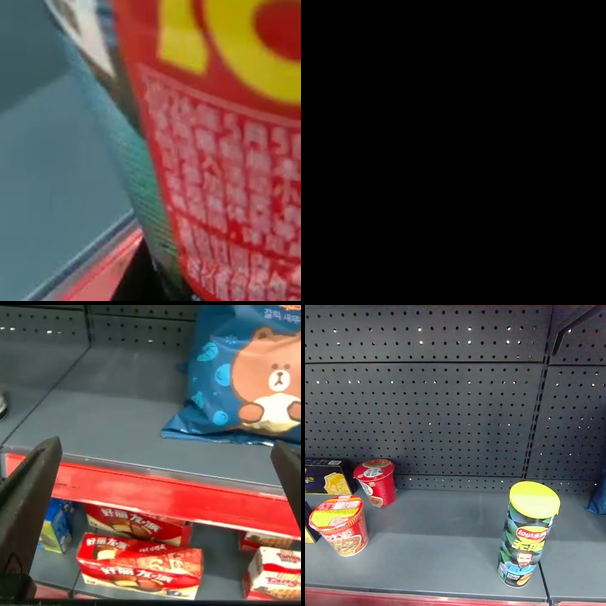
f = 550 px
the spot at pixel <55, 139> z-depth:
37.0 cm
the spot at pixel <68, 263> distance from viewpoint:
31.8 cm
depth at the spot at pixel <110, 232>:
33.0 cm
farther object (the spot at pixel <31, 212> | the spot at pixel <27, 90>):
The spot at pixel <27, 90>
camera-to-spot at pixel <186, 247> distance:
5.8 cm
